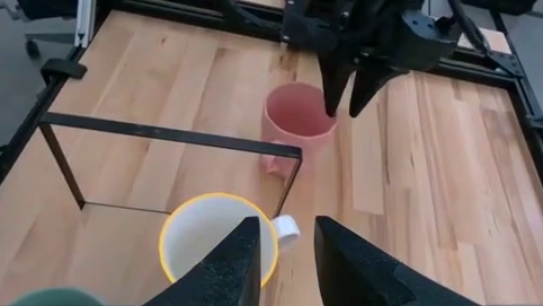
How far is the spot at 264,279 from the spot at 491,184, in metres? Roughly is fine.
0.44 metres

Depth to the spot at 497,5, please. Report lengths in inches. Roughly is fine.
105 inches

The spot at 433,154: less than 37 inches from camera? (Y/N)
Y

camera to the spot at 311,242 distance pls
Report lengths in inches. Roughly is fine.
17 inches

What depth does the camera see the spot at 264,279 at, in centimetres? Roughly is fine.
26 centimetres

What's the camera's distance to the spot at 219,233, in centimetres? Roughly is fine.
29 centimetres

